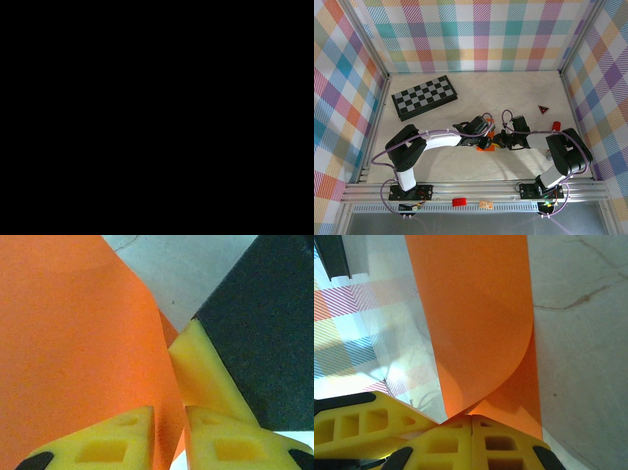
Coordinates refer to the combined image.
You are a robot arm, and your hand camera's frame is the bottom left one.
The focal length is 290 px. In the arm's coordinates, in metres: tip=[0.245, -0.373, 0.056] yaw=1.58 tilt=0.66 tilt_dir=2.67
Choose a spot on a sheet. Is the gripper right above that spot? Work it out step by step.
Sheet: at (32, 326)
Spot straight below the gripper: (169, 421)
Offset right in the image ≈ -0.046 m
Offset up in the image ≈ 0.032 m
Image right, in the arm's axes = (cos(yaw), sin(yaw)) = (cos(1.58), sin(1.58)) = (-0.009, 1.000)
Image up, in the arm's axes = (-sin(yaw), cos(yaw)) = (-1.000, -0.009)
Move = offset right × image right + offset up × image up = -0.046 × (-0.009, 1.000) + 0.032 × (-1.000, -0.009) = (-0.032, -0.046) m
New position = tip + move = (0.245, -0.373) + (-0.032, -0.046) = (0.213, -0.419) m
Distance to move = √((-0.032)² + (-0.046)²) = 0.056 m
Lined up (within 0.02 m)? 0.056 ≥ 0.02, so no
